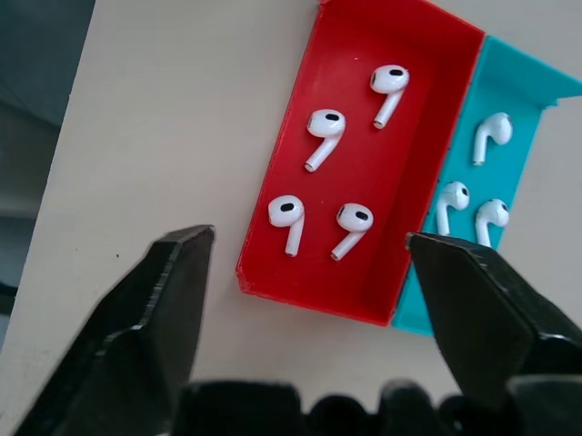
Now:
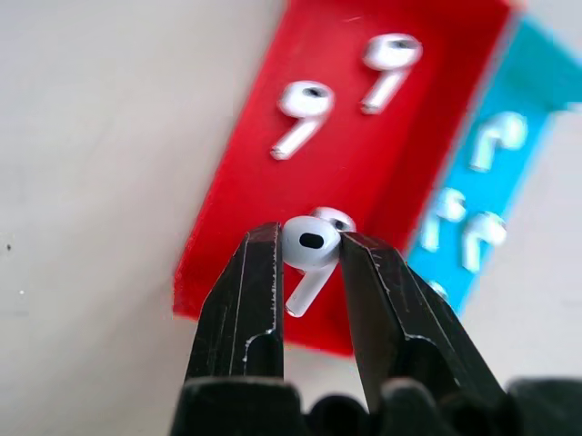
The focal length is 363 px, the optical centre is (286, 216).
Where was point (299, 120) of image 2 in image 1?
[325, 139]
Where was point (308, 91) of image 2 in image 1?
[328, 116]
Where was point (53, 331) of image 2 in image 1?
hidden
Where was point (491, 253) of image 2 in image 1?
[502, 235]
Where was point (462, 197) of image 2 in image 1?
[464, 187]
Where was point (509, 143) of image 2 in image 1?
[499, 138]
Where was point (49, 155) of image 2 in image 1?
[142, 184]
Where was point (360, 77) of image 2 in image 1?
[370, 101]
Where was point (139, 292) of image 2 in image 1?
[211, 285]
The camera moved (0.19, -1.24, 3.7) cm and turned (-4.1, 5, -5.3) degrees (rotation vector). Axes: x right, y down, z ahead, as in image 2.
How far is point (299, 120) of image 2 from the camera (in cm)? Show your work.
Same point in image 1: (325, 139)
Lens distortion: small
With the camera's turn undone = (325, 139) rotated by (4.1, -5, 5.3) degrees = (302, 115)
Disparity in y = 115 - 120 = -5 px, too small to triangulate
Depth by eye ~ 14.3 cm
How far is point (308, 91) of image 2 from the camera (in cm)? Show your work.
Same point in image 1: (328, 116)
Lens distortion: small
With the camera's turn undone = (328, 116) rotated by (4.1, -5, 5.3) degrees = (307, 91)
Disparity in x = 307 - 308 = -1 px, too small to triangulate
Depth by eye ~ 13.3 cm
